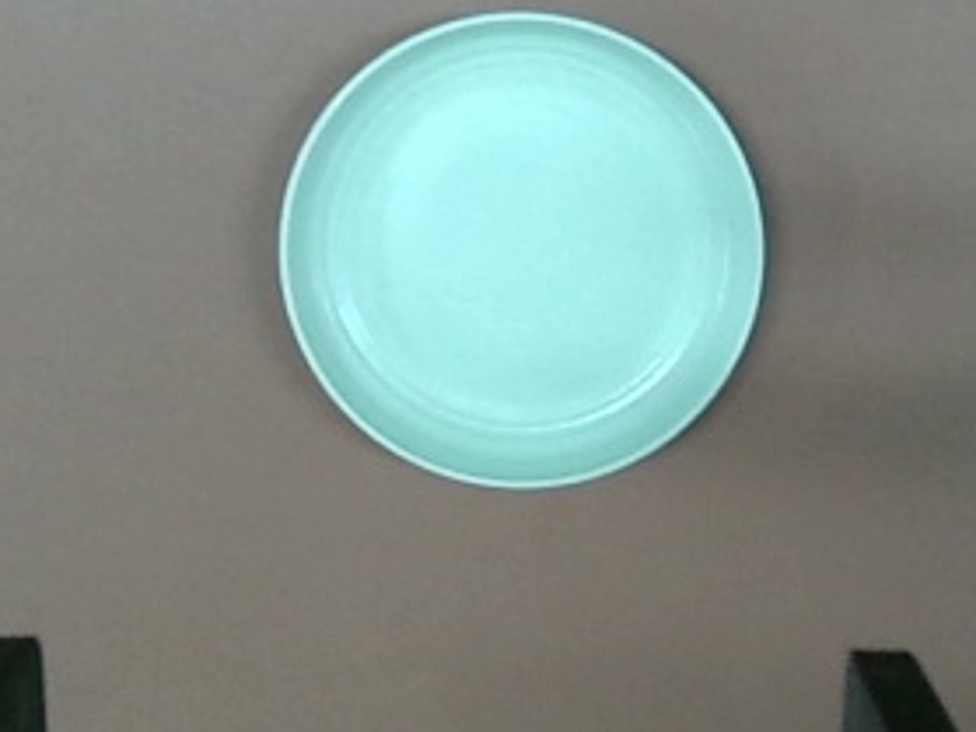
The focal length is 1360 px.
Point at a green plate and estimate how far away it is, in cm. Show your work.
Location: (515, 246)
Edge pixels: (278, 250), (764, 250)
Span in the image = 764 − 278 = 486 px
Physical span ≈ 20.1 cm
Depth = focal length × physical span / span in the image = 1360 × 20.1 / 486 = 56.2 cm
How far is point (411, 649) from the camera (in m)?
0.61
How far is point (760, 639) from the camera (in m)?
0.61
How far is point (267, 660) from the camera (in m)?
0.61
